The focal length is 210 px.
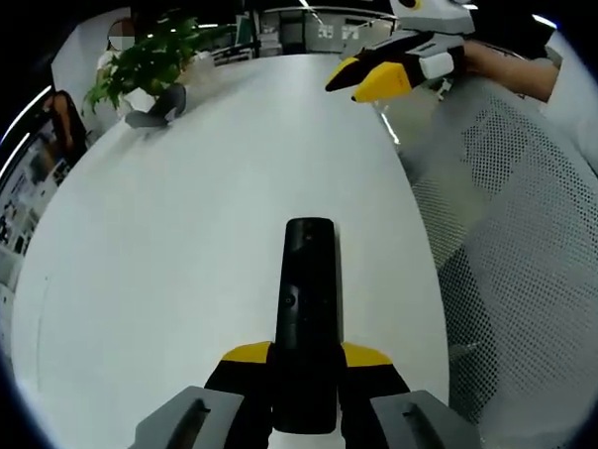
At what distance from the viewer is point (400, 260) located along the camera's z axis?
15.5 centimetres

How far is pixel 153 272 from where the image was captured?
16.2cm

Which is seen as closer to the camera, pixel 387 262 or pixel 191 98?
pixel 387 262

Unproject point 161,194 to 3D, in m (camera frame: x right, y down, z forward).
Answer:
(-0.178, -0.041, 0.228)

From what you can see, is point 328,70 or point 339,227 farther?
point 328,70

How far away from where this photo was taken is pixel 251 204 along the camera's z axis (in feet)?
0.662

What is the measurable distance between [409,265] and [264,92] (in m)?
0.487

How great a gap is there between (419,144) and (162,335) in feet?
1.093

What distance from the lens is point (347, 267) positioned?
15.5 cm

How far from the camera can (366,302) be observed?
13.7 centimetres

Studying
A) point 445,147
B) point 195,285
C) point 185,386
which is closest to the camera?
point 185,386

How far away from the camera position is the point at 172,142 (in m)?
0.321

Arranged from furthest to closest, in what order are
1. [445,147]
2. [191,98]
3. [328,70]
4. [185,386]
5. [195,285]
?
[328,70] > [191,98] > [445,147] > [195,285] > [185,386]

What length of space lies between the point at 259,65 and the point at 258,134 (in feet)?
2.506

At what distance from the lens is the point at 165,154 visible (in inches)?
11.63

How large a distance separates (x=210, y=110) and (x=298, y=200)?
0.371 m

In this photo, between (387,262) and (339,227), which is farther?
(339,227)

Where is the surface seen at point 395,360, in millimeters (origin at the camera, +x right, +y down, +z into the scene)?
(65, 91, 109)

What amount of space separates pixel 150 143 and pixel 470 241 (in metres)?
0.553

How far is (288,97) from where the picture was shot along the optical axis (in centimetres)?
39.2

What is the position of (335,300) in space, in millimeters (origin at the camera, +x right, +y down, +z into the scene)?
(21, 44, 115)

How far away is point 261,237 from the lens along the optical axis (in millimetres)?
178

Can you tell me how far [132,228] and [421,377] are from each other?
12.81 inches
